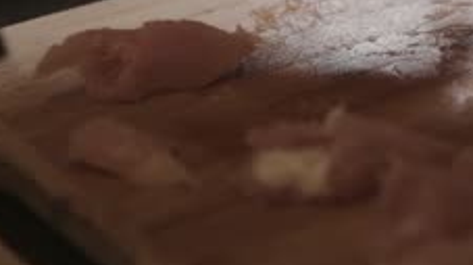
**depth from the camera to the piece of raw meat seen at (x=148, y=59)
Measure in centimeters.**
59.9 centimeters

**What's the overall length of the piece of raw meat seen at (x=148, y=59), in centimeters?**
7.4 centimeters

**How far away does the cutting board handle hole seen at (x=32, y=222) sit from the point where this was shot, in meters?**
0.558 meters

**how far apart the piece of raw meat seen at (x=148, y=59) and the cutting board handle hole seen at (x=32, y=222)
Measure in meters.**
0.072 meters

